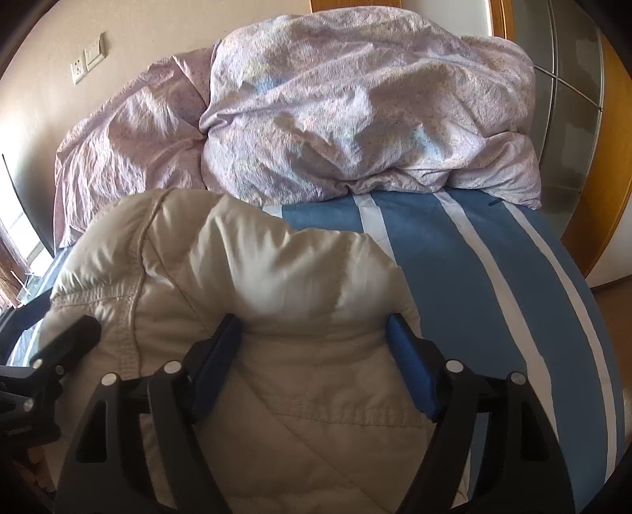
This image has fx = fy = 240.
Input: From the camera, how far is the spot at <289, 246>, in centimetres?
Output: 11.1 cm
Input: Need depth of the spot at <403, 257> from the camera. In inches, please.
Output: 10.1 in
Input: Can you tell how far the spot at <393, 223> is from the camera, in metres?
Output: 0.300 m
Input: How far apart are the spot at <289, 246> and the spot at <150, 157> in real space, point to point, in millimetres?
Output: 379 mm
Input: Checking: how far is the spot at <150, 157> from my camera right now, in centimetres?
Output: 31.8 cm
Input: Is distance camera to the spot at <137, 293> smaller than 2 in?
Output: no
